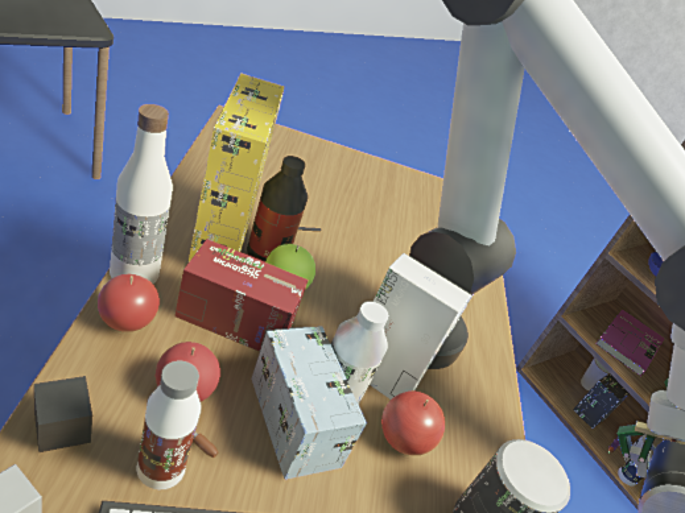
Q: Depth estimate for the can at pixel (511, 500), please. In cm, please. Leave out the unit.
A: 56.8
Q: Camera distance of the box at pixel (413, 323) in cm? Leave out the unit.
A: 67.5
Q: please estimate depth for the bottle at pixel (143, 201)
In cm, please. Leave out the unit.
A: 67.1
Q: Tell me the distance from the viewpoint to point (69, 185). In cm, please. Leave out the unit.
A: 183.4
